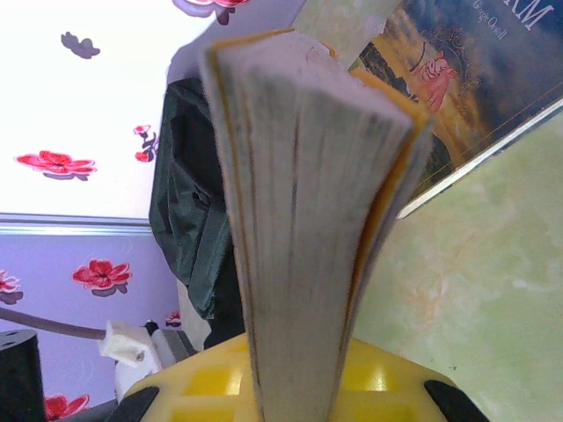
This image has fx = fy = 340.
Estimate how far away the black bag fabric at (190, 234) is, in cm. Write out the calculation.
True size ≈ 32.0 cm
Edges: (167, 88), (204, 317)
Apparent size = sqrt((204 - 167)^2 + (317 - 88)^2) = 232 px
Depth = focal length * true size / apparent size = 340 * 32.0 / 232 = 46.9 cm
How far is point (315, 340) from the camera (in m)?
0.052
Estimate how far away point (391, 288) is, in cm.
27.6
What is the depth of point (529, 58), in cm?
18.5
